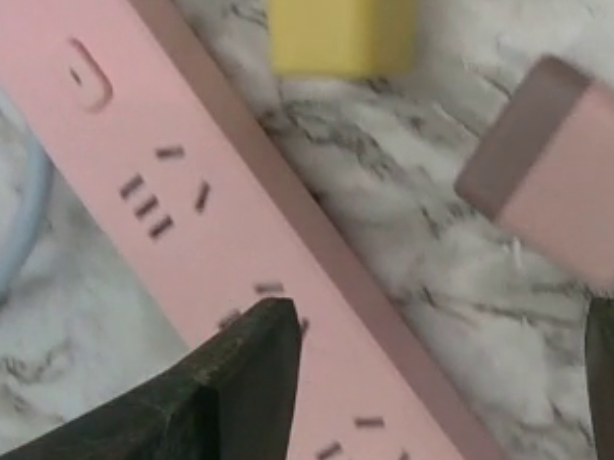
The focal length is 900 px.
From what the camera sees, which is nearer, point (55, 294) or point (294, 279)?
point (294, 279)

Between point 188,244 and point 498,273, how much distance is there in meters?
0.081

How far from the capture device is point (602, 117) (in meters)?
0.196

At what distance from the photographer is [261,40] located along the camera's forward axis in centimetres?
25.1

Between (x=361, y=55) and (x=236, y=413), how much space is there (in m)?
0.111

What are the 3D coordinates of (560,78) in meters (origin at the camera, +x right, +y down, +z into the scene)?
(0.058, -0.035, 0.199)

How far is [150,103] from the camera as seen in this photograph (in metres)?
0.235

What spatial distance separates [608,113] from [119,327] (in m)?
0.160

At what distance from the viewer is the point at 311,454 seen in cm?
23.7

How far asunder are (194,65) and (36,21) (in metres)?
0.040

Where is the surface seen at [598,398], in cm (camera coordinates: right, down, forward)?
(4.3, 2.5, 12.9)

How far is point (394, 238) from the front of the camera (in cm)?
24.8

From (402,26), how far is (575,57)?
0.149 ft

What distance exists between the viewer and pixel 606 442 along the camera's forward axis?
0.407 feet

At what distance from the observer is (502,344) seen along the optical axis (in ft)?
0.795

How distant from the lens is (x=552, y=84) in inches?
7.87

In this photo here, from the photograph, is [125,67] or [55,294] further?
[55,294]

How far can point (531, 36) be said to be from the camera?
8.85 inches

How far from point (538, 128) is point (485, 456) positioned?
8.9 cm

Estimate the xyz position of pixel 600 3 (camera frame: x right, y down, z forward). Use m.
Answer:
(0.074, -0.057, 0.217)
